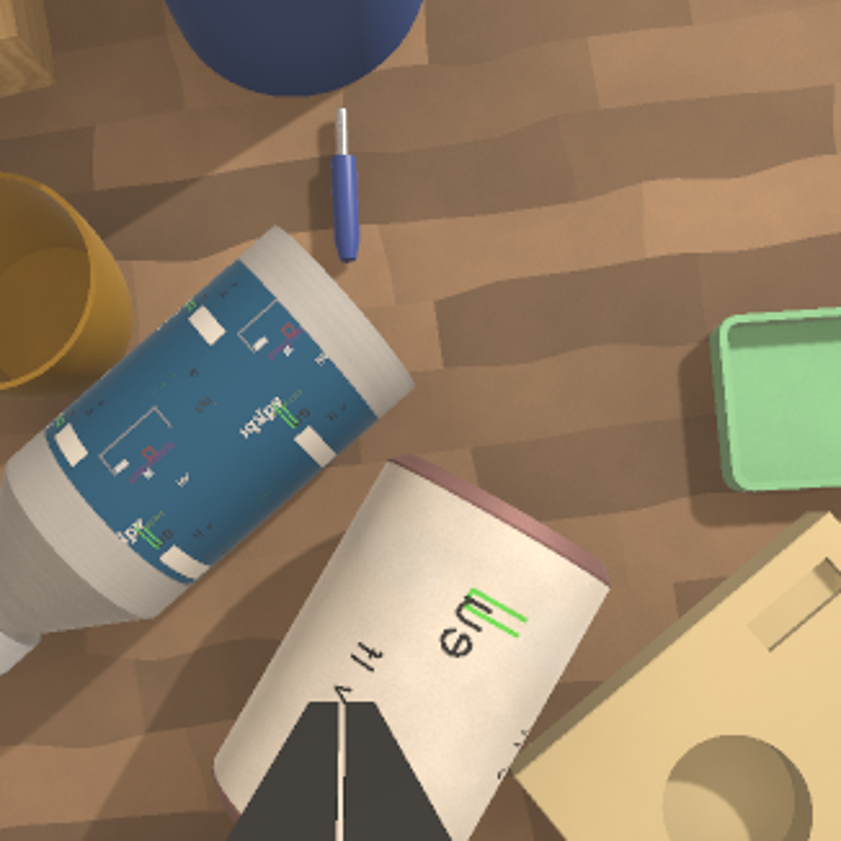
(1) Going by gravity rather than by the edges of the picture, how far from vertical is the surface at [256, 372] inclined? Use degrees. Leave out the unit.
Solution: 82
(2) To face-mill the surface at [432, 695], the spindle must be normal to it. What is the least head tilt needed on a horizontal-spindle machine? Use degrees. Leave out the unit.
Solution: 82
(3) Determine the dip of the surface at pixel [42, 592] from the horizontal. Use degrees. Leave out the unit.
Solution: 39
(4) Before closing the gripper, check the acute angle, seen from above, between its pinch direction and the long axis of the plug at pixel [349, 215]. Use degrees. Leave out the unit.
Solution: 86
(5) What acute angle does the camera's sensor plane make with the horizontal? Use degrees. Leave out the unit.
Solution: 7
